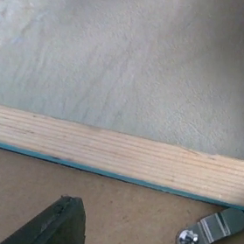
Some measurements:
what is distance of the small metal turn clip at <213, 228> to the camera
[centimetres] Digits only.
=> 11.0
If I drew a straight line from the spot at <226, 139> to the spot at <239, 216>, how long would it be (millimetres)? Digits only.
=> 31
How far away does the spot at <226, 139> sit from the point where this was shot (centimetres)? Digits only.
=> 12.9
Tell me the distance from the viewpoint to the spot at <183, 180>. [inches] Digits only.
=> 4.5
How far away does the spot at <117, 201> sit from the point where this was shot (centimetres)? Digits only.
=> 12.6
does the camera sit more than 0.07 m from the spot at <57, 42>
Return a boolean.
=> True
